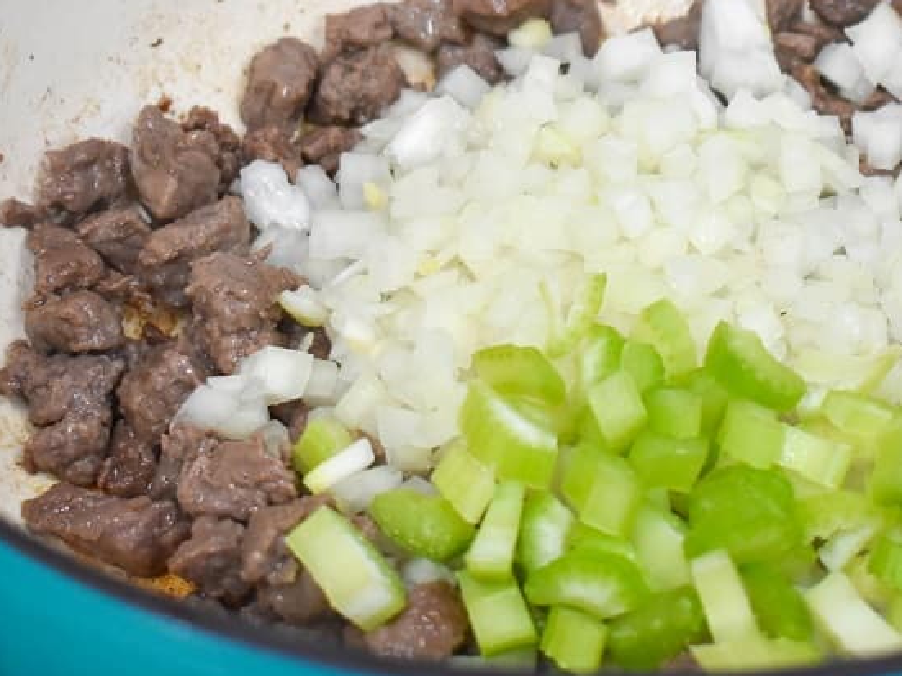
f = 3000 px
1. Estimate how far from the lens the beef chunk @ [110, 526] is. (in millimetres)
around 436 mm
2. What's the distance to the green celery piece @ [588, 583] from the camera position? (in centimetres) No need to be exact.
around 40 cm
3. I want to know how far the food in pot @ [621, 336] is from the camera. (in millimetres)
around 443 mm
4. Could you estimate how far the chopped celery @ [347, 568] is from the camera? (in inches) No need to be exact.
around 16 in
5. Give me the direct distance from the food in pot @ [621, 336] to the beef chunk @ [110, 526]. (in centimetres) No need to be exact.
around 8 cm
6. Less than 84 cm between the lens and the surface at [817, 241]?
yes
